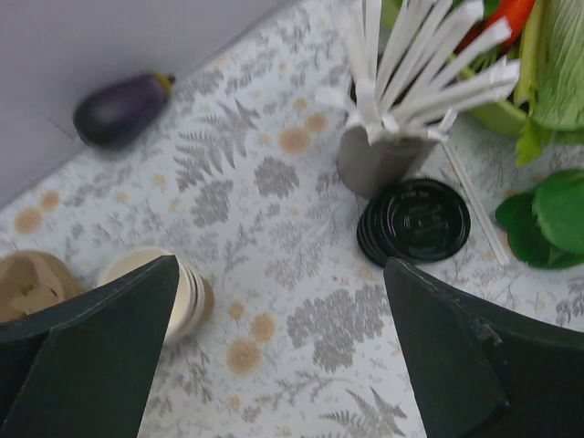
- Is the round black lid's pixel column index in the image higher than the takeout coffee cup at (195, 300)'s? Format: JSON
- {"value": "yes"}
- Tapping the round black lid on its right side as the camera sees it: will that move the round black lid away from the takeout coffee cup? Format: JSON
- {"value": "no"}
